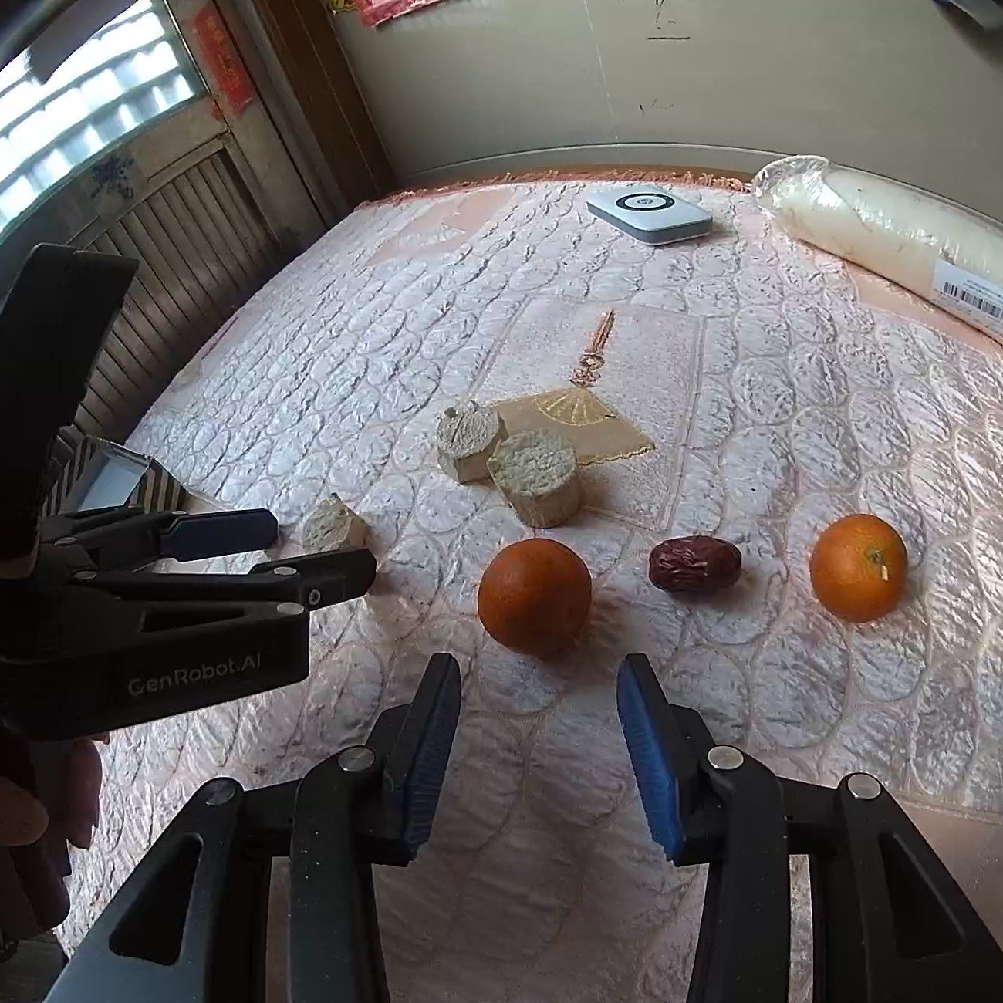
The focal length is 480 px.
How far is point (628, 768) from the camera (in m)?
0.12
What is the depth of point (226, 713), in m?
0.16
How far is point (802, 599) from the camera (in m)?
0.14
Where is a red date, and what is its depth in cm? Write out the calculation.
Pixel: (693, 565)
Endpoints: (695, 535), (695, 595)
Span in the image = 595 - 535 = 60 px
Actual span ~ 1.8 cm
Depth = focal length * actual span / span in the image = 480 * 1.8 / 60 = 14.4 cm
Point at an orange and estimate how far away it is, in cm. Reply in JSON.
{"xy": [535, 596], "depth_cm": 12.6}
